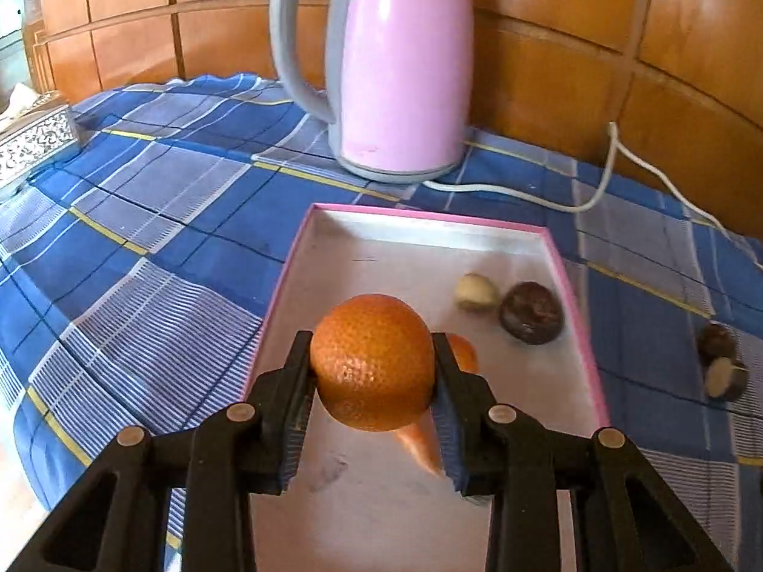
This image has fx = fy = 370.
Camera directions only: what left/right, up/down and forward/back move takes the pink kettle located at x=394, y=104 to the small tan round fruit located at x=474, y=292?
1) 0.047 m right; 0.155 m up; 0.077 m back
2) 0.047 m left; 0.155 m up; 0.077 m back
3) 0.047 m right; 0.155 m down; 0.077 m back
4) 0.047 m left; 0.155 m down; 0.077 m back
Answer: 3) 0.047 m right; 0.155 m down; 0.077 m back
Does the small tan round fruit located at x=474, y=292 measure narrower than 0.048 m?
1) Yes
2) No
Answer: 1) Yes
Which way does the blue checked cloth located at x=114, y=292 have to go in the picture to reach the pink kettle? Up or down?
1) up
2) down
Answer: 1) up
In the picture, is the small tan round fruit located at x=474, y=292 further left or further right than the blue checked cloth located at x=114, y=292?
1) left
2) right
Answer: 2) right
